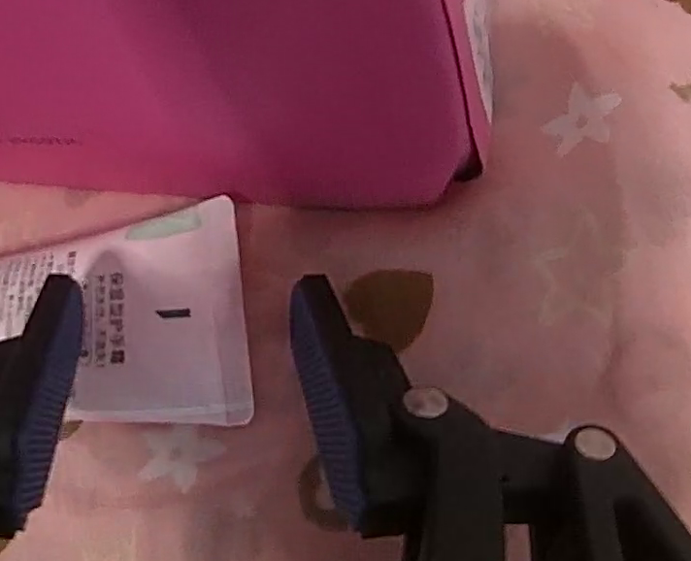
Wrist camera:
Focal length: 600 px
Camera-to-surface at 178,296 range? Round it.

13 centimeters

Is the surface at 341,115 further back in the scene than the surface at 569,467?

Yes

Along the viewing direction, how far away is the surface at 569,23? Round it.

14 centimeters

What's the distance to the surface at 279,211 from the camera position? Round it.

14 centimeters

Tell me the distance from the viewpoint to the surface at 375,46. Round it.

8 centimeters

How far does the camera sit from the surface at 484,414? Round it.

11 centimeters

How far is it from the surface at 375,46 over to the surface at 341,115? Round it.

2 centimeters

